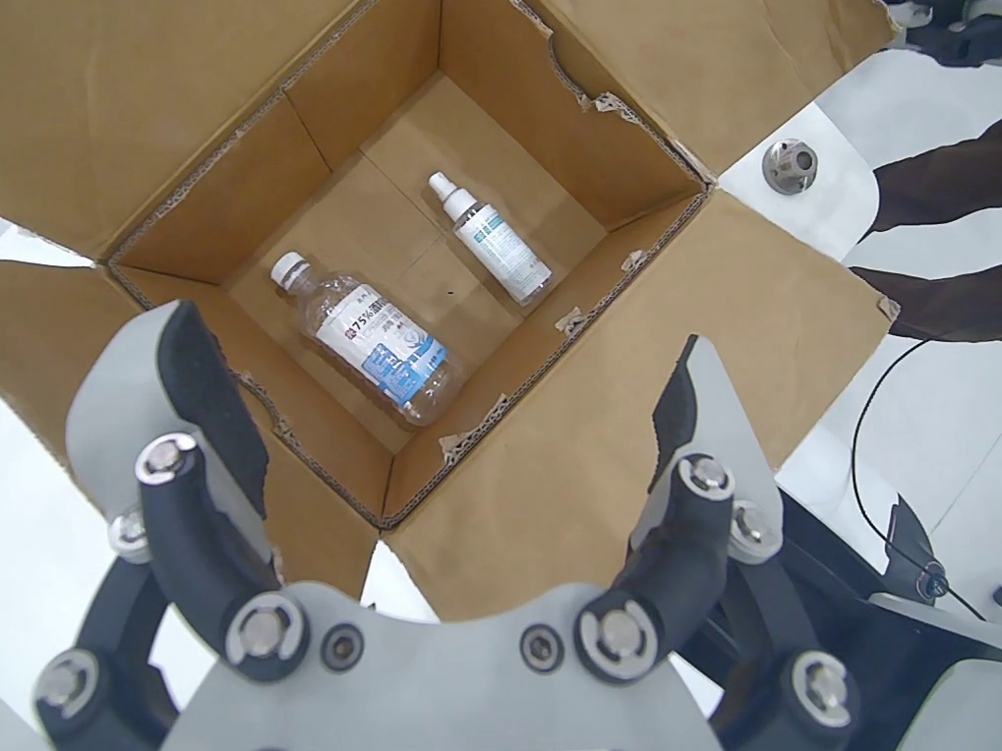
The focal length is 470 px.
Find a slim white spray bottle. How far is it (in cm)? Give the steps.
Location: (492, 243)
Opposite edges: (432, 175), (540, 293)
Size in pixels = sqrt((540 - 432)^2 + (293 - 175)^2) = 160 px
Actual size ≈ 14.0 cm
Distance = focal length * actual size / size in pixels = 470 * 14.0 / 160 = 41.1 cm
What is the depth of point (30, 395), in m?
0.16
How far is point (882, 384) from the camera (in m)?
1.12
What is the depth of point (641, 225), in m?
0.35
